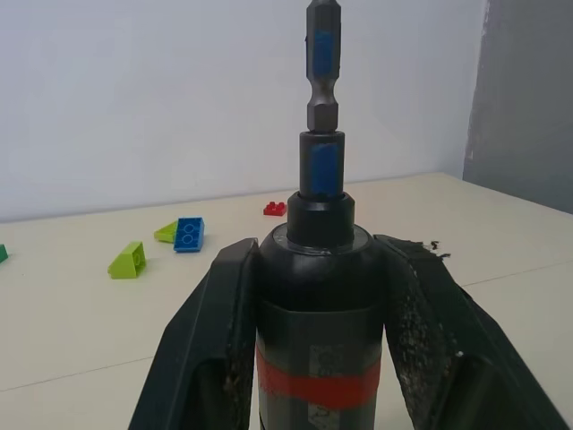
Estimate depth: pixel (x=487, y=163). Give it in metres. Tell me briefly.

About 0.737 metres from the camera.

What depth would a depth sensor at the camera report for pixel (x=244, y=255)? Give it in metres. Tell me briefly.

0.085 metres.

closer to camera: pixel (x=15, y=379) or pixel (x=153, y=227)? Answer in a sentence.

Pixel (x=15, y=379) is closer.

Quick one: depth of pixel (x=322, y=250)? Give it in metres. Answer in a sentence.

That's 0.083 metres.

